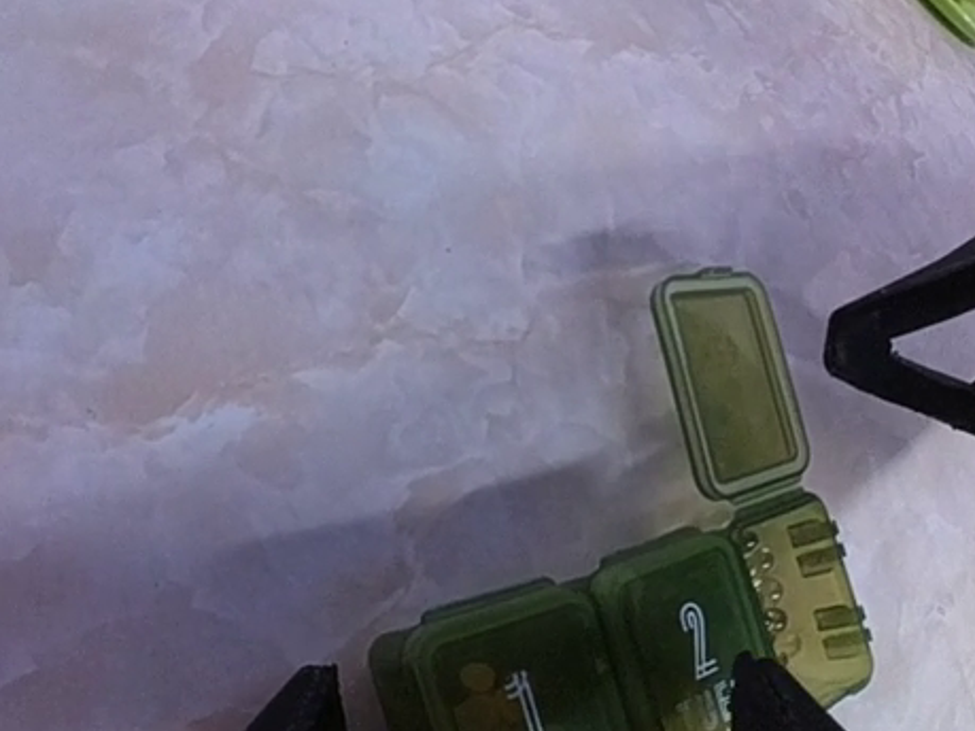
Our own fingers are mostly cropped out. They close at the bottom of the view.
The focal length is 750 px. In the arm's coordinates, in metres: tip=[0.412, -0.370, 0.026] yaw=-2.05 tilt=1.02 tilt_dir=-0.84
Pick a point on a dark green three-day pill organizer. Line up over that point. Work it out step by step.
Dark green three-day pill organizer: at (549, 708)
Spot straight below the gripper: (538, 700)
Error right in the image ≈ -0.003 m
Error up in the image ≈ 0.000 m
Image right, in the arm's axes = (cos(yaw), sin(yaw)) = (cos(-2.05), sin(-2.05)) = (-0.461, -0.887)
Image up, in the arm's axes = (-sin(yaw), cos(yaw)) = (0.887, -0.461)
Move = error right · image right + error up · image up = -0.003 · (-0.461, -0.887) + 0.000 · (0.887, -0.461) = (0.001, 0.003) m
New position = tip + move = (0.412, -0.370) + (0.001, 0.003) = (0.413, -0.367) m
Distance to move = √(0.001² + 0.003²) = 0.003 m
Lined up before moving (within 0.02 m)? 0.003 < 0.02, so yes
